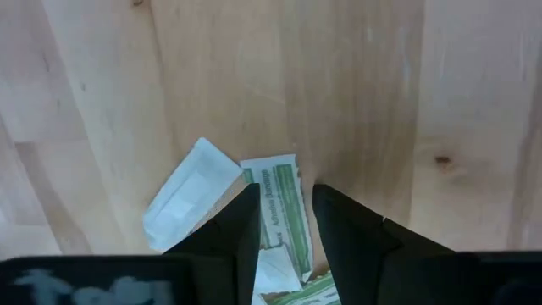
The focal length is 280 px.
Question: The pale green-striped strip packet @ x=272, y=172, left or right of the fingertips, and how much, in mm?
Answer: Left: 10 millimetres.

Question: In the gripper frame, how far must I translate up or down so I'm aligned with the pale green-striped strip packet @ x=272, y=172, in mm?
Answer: Up: 19 millimetres.

